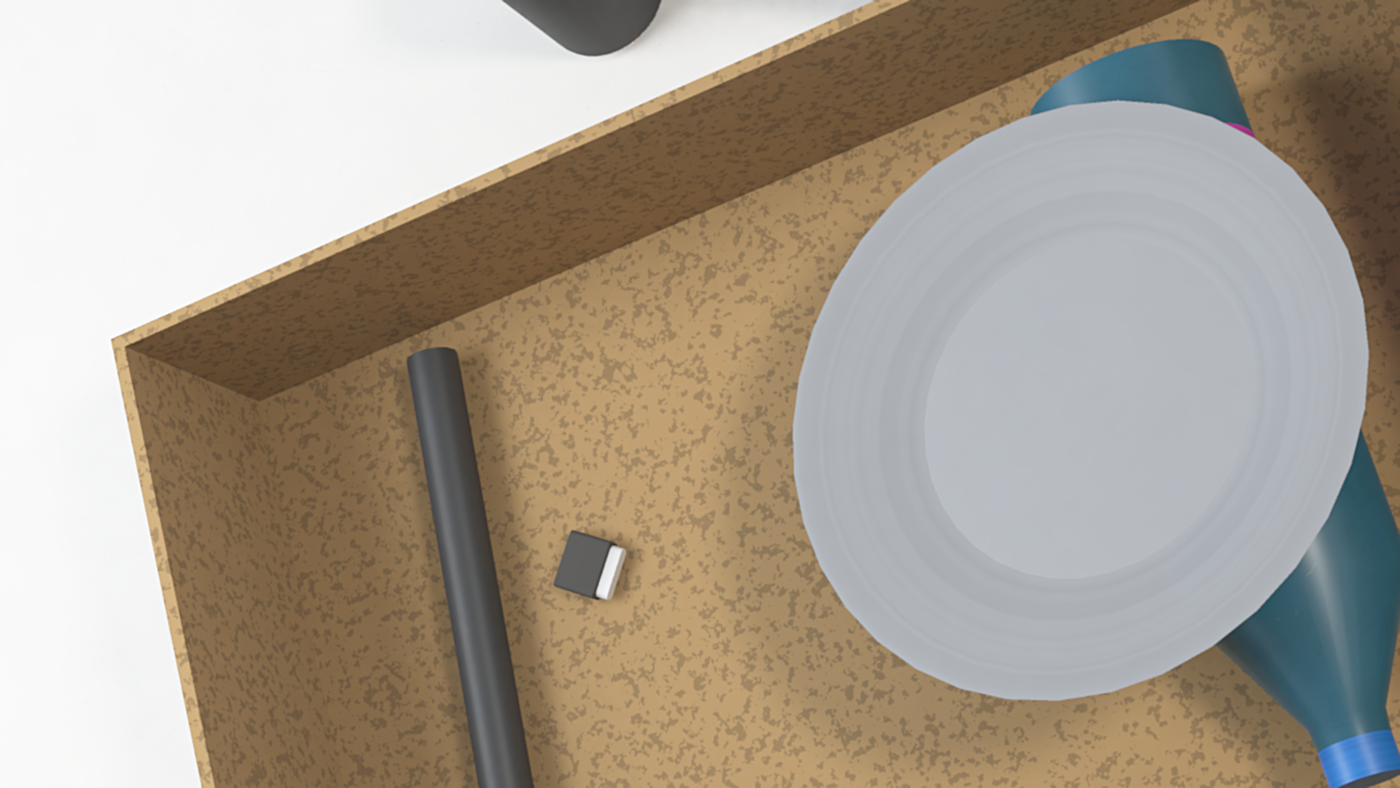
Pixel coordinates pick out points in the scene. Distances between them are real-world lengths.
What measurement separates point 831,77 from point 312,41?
33.7 cm

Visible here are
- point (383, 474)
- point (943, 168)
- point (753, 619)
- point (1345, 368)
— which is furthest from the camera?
point (383, 474)

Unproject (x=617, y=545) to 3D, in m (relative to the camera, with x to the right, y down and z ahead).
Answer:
(-0.038, 0.070, 1.303)

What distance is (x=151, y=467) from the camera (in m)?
1.276

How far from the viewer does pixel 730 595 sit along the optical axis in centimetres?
127.5

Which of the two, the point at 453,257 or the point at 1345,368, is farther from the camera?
the point at 453,257

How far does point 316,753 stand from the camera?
4.325ft

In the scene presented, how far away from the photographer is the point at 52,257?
1.474m

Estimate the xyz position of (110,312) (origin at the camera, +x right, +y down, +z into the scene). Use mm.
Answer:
(-305, -42, 1451)

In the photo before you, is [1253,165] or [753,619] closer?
[1253,165]

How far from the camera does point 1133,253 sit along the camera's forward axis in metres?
1.138

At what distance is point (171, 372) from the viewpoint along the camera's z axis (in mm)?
1327

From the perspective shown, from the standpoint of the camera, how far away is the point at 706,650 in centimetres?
127.3

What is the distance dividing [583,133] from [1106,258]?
0.238m

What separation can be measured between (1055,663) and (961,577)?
0.062 m

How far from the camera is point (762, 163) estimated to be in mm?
1289

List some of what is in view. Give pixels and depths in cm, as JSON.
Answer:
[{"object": "plate", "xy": [1080, 400], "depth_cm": 113.0}]

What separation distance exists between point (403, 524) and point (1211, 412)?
43.0cm
